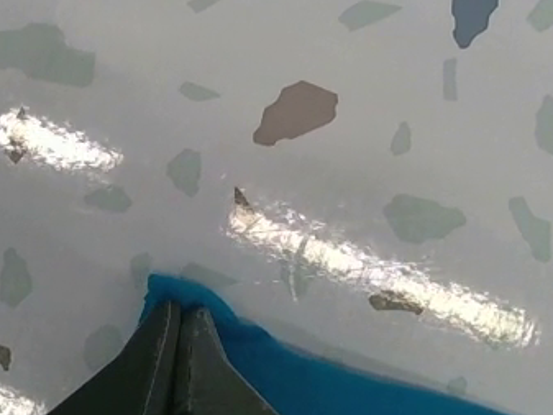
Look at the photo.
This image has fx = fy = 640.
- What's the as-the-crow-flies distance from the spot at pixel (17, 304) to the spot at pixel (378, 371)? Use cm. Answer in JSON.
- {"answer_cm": 9.2}
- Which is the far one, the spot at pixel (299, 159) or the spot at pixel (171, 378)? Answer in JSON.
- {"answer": "spot at pixel (299, 159)"}
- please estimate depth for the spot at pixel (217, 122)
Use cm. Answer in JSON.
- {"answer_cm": 15.6}
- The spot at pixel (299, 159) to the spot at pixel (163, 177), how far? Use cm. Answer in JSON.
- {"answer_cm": 3.4}
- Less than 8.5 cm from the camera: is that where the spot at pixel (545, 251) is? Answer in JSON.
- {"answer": false}
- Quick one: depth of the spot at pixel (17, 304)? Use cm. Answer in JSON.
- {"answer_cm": 15.0}
